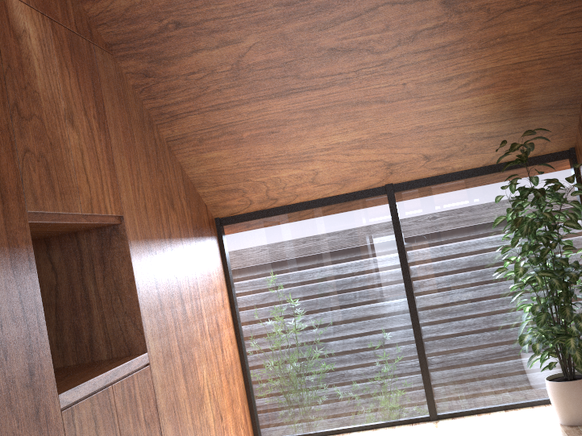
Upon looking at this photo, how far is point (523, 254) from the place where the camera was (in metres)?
3.97

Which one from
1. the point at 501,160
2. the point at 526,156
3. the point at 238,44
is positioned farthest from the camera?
the point at 501,160

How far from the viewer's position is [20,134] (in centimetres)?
253

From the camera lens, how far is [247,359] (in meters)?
4.86

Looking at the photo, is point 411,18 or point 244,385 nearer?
point 411,18

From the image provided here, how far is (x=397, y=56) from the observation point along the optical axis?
3.72 m

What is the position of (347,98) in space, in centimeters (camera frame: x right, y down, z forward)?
(31, -66, 397)

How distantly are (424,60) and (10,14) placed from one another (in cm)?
207

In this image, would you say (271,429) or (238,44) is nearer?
(238,44)

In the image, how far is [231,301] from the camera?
15.9 feet

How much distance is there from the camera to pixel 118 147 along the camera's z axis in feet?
11.2

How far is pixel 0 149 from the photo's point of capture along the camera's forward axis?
7.82ft

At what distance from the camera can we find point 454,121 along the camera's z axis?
13.8ft

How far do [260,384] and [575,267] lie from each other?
2.16m

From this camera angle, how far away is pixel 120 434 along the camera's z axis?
286 cm

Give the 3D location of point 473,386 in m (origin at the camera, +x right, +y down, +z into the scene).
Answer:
(1.18, 1.09, 4.61)

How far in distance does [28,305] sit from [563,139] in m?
3.37

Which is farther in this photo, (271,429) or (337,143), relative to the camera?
(271,429)

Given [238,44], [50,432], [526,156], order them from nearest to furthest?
1. [50,432]
2. [238,44]
3. [526,156]

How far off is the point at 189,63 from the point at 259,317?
6.27 feet

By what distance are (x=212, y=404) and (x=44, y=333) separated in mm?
1804

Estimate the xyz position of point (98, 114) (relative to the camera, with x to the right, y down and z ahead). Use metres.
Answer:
(-0.87, -0.47, 3.25)

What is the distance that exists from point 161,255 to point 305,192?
130 cm
